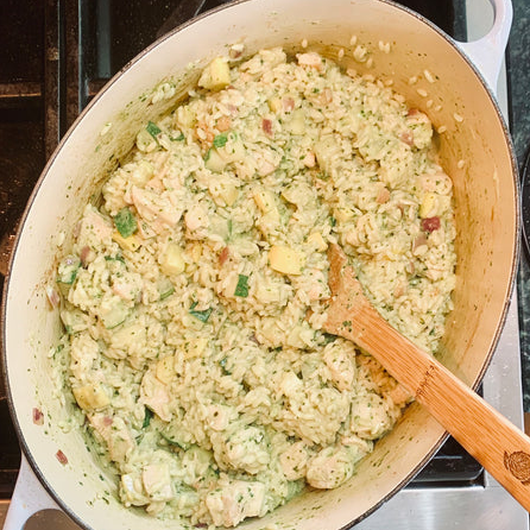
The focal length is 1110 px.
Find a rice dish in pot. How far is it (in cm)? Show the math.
Pixel: (253, 286)
Edge pixels: (150, 511), (349, 73)
Size in pixels = sqrt((349 - 150)^2 + (511 - 73)^2) = 481 px
Actual size ≈ 25.0 cm
Distance from the camera = focal length * actual size / size in pixels = 1110 * 25.0 / 481 = 57.7 cm
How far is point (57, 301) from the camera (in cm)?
57.9
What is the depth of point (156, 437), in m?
0.584
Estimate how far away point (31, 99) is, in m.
0.608
